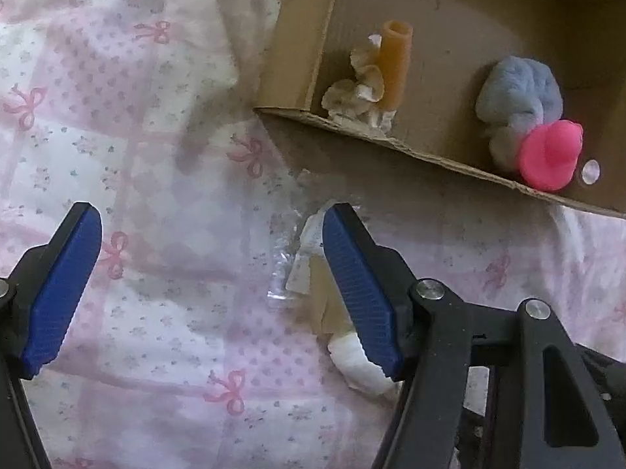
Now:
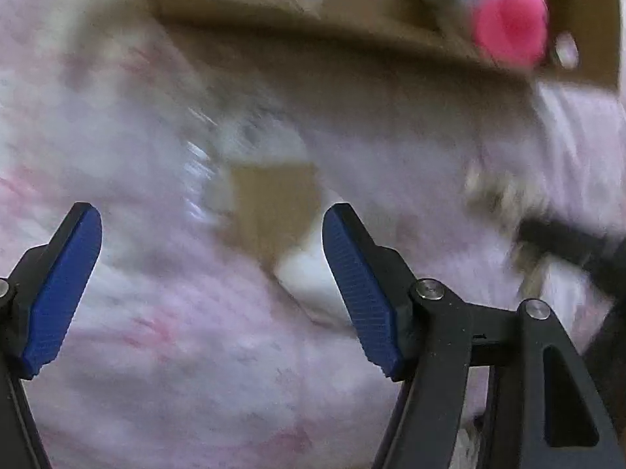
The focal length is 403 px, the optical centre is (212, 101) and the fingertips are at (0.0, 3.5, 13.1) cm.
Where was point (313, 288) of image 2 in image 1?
[356, 366]
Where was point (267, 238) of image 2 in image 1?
[329, 320]
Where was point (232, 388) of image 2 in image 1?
[282, 440]
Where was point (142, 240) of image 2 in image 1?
[226, 311]
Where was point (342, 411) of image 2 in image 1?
[364, 464]
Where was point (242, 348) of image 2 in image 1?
[296, 407]
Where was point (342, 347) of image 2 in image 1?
[373, 413]
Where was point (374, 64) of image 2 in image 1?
[433, 176]
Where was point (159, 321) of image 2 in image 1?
[231, 380]
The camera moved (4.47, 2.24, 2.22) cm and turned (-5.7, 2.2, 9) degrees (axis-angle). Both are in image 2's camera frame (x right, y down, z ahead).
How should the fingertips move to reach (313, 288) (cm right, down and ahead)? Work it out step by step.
Same point in image 1: (356, 366)
Lens distortion: too large to triangulate
Estimated depth ≈ 15.2 cm
Right of the camera ≈ 4.2 cm
Down from the camera ≈ 7.8 cm
From the fingertips = (right, down, depth) - fingertips = (4.2, 7.8, 15.2) - (0.0, 3.5, 13.1) = (4.2, 4.3, 2.1) cm
Between the fingers? no
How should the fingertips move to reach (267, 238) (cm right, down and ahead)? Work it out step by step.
Same point in image 1: (329, 320)
Lens distortion: too large to triangulate
Estimated depth ≈ 16.7 cm
Right of the camera ≈ 2.4 cm
Down from the camera ≈ 5.9 cm
From the fingertips = (right, down, depth) - fingertips = (2.4, 5.9, 16.7) - (0.0, 3.5, 13.1) = (2.4, 2.4, 3.6) cm
Between the fingers? no
